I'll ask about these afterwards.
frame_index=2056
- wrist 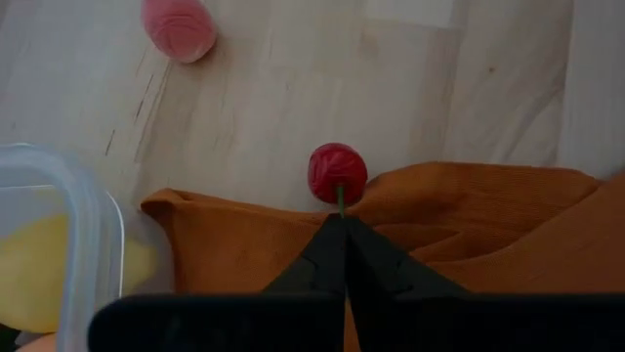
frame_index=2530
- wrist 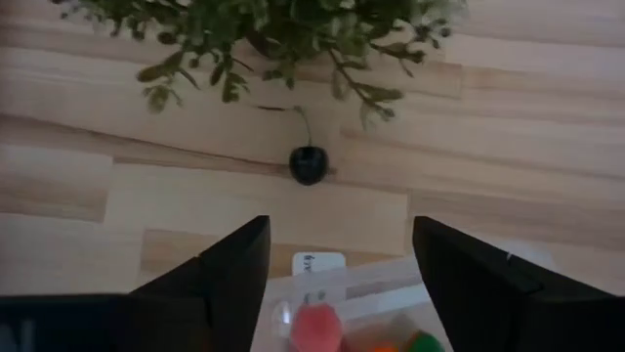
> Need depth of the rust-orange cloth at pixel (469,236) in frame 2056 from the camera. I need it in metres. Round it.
Somewhere near 0.12 m.
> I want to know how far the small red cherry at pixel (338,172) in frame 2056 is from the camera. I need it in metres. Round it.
That's 0.12 m.
